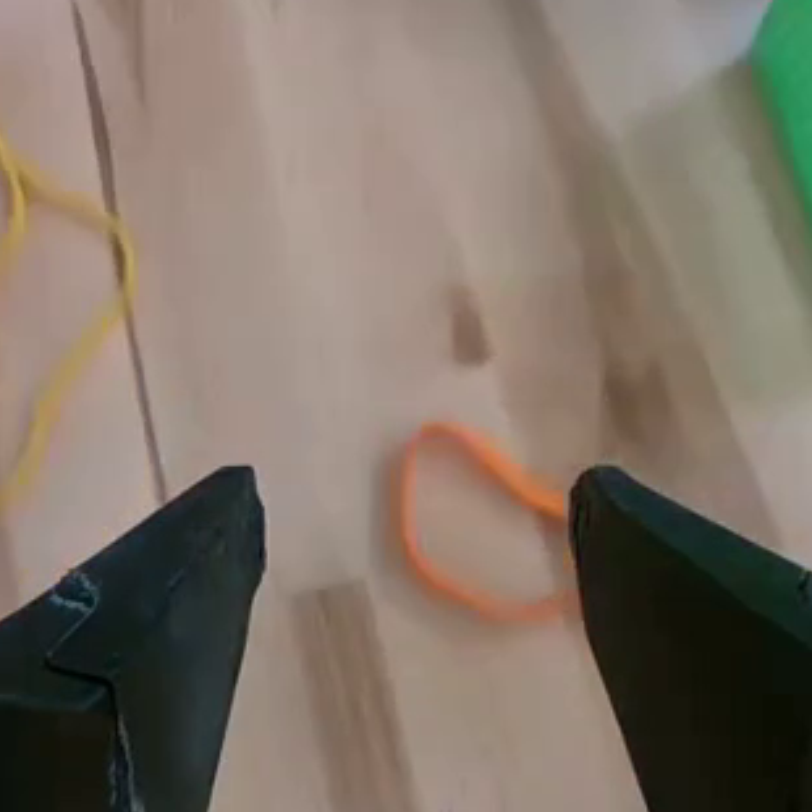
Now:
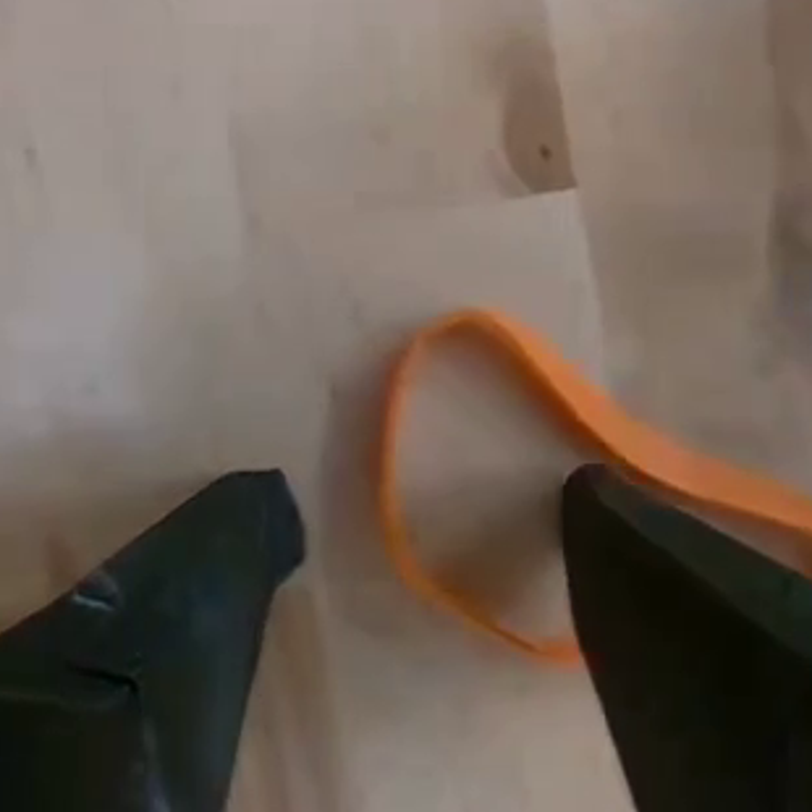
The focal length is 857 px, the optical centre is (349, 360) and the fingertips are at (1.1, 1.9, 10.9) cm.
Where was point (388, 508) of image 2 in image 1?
[410, 545]
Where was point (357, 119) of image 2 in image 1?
[376, 332]
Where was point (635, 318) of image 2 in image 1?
[532, 432]
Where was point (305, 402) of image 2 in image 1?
[359, 485]
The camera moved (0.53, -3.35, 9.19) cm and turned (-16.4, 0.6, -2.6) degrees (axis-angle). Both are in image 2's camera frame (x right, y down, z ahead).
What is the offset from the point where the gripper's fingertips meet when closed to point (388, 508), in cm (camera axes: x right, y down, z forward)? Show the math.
Match in image 1: (410, 545)
Lens distortion: small
Corrected for the turn = (410, 545) rotated by (16.4, -0.6, 2.6) degrees = (397, 299)
Shift in y = 299 − 508 = -209 px
Pixels from centre = 299 − 360 = -61 px
Depth = (focal length × move down − pixels from centre × move ahead) ÷ shift = (857 × (-3.35) − (-61) × 9.19) ÷ (-209) = (-2870.95 − (-560.59)) ÷ (-209) = -2310.36 ÷ (-209) = 11.1 cm
Right of the camera = (x − centre x) × depth ÷ focal length = (388 − 349) × 11.1 ÷ 857 = 0.5 cm
Down from the camera = (y − centre y) × depth ÷ focal length = (508 − 360) × 11.1 ÷ 857 = 1.9 cm
From the fingertips = (right, down, depth) − fingertips = (0.5, 1.9, 11.1) − (1.1, 1.9, 10.9) = (-0.6, 0.0, 0.2) cm
Between the fingers? yes
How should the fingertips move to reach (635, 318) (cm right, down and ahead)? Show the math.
Match in image 1: (532, 432)
Lens distortion: small
Corrected for the turn = (532, 432) rotated by (16.4, -0.6, 2.6) degrees = (528, 193)
Shift in y = 193 − 318 = -125 px
Pixels from centre = 193 − 360 = -167 px
Depth = (focal length × move down − pixels from centre × move ahead) ÷ shift = (857 × (-3.35) − (-167) × 9.19) ÷ (-125) = (-2870.95 − (-1534.73)) ÷ (-125) = -1336.22 ÷ (-125) = 10.7 cm
Right of the camera = (x − centre x) × depth ÷ focal length = (635 − 349) × 10.7 ÷ 857 = 3.6 cm
Down from the camera = (y − centre y) × depth ÷ focal length = (318 − 360) × 10.7 ÷ 857 = -0.5 cm
From the fingertips = (right, down, depth) − fingertips = (3.6, -0.5, 10.7) − (1.1, 1.9, 10.9) = (2.5, -2.4, -0.2) cm
Between the fingers? no
